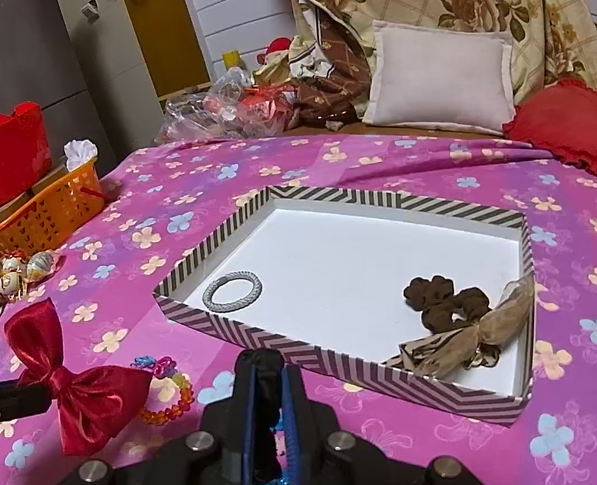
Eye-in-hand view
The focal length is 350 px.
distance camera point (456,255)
~0.330m
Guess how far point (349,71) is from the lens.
~0.894m
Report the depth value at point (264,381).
~0.114m
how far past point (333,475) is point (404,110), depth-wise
~0.759m
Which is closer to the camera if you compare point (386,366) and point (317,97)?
Point (386,366)
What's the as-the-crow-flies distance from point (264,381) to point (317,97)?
~0.911m
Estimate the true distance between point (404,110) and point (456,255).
~0.619m
